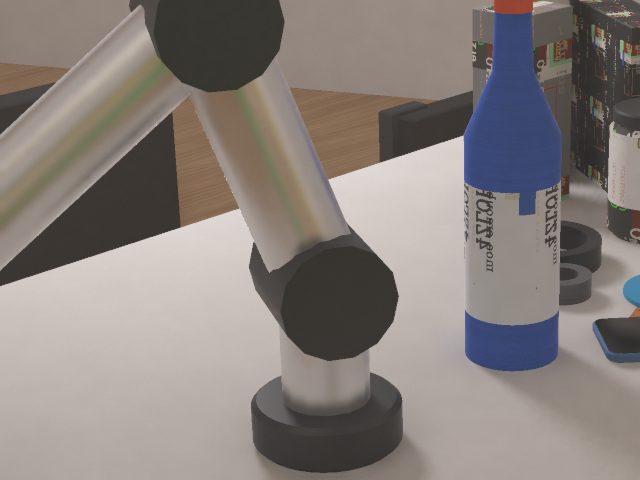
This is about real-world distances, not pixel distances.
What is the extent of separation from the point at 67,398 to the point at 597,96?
704mm

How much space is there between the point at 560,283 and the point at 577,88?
1.313ft

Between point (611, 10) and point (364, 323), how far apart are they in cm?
67.7

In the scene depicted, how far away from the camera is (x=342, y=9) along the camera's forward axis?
14.819 feet

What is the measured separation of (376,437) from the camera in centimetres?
110.9

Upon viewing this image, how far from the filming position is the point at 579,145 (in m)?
1.727

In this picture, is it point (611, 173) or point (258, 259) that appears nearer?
point (258, 259)

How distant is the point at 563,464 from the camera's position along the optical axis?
1108 millimetres

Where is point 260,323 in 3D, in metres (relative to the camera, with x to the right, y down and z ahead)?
(-0.052, 0.073, 1.366)

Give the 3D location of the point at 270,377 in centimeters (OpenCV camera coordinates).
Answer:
(-4.0, 11.0, 126.2)

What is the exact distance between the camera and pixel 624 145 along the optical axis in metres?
1.488

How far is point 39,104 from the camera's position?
1017 mm

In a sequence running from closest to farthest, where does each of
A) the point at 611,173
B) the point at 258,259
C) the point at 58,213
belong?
1. the point at 58,213
2. the point at 258,259
3. the point at 611,173

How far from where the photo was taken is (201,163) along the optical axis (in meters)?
3.989

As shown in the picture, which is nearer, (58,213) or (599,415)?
(58,213)

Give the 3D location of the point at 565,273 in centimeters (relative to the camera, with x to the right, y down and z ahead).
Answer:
(22.1, 3.0, 141.4)

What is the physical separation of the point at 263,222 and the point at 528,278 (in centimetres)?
26.4

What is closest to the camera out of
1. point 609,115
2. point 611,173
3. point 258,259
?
point 258,259

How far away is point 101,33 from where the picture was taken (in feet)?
16.106

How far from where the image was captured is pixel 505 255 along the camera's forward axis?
1223mm

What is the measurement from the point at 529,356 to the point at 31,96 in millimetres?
1928

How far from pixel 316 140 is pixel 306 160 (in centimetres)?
309.6

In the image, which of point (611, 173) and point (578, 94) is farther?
point (578, 94)
